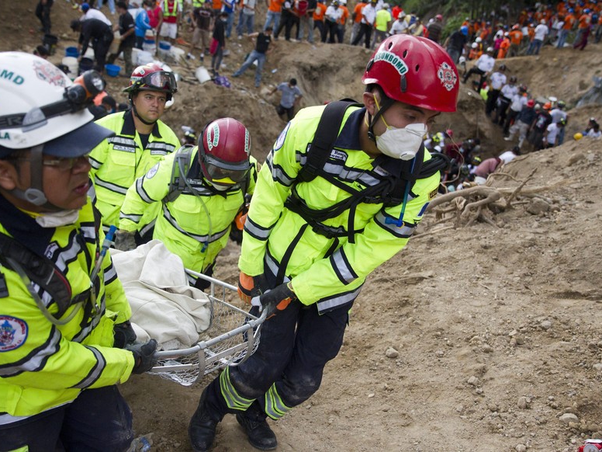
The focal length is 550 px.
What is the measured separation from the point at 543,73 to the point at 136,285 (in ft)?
78.0

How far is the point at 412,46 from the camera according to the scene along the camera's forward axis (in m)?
3.14

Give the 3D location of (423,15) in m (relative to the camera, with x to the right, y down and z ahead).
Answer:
(7.35, -12.68, 33.06)

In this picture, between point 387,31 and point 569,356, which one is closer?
point 569,356

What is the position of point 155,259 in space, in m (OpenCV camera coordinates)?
(-1.03, 0.24, 3.86)

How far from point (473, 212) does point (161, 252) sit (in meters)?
5.29

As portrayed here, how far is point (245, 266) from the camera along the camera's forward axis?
11.9 ft

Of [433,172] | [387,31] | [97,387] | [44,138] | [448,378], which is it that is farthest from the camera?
[387,31]

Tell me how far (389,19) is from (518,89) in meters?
5.87

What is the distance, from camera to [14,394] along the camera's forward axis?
241 cm

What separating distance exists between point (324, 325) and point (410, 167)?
1197mm

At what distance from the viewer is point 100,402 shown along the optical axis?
2.84 m

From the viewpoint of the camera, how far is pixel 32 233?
2.29 m

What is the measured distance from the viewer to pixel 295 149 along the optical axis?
331cm

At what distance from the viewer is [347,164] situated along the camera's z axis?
10.9 feet

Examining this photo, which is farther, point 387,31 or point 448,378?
point 387,31

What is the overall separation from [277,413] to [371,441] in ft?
2.80

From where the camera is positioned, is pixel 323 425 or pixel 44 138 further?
pixel 323 425

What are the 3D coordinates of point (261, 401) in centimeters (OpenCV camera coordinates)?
(-29, 129, 400)

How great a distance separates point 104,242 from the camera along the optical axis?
9.09 feet

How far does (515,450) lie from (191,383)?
237 centimetres

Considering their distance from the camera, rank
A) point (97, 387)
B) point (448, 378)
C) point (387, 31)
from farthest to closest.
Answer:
point (387, 31) → point (448, 378) → point (97, 387)

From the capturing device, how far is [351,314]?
20.5 feet
